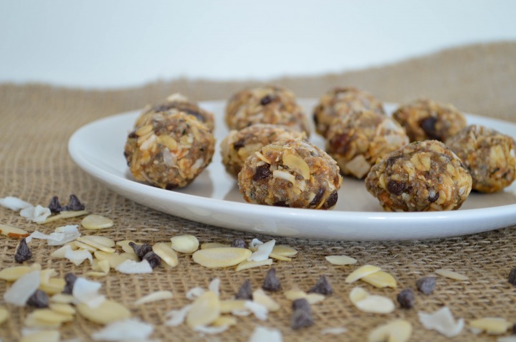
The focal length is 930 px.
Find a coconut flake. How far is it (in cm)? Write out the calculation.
Pixel: (442, 322)
Edge pixels: (417, 315), (462, 328)
Apparent span = sqrt((462 - 417)^2 + (328 - 315)^2) = 47 px
True span ≈ 1.4 cm
Distance = focal length * true span / apparent span = 930 * 1.4 / 47 = 27.7 cm
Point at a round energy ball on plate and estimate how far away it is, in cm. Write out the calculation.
Pixel: (291, 176)
Edge pixels: (239, 174), (341, 179)
Apparent span = sqrt((341 - 239)^2 + (179 - 174)^2) = 102 px
True span ≈ 3.5 cm
Distance = focal length * true span / apparent span = 930 * 3.5 / 102 = 31.9 cm
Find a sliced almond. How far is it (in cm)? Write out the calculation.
Pixel: (220, 256)
Edge pixels: (193, 258), (251, 253)
Apparent span = sqrt((251 - 193)^2 + (258 - 253)^2) = 58 px
True span ≈ 2.0 cm
Distance = focal length * true span / apparent span = 930 * 2.0 / 58 = 32.1 cm
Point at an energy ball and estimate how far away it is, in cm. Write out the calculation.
Pixel: (420, 179)
Edge pixels: (366, 180), (470, 176)
Apparent span = sqrt((470 - 366)^2 + (180 - 176)^2) = 104 px
True span ≈ 3.7 cm
Distance = focal length * true span / apparent span = 930 * 3.7 / 104 = 33.1 cm
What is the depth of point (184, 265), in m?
0.313
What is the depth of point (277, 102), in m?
0.413
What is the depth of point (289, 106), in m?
0.413
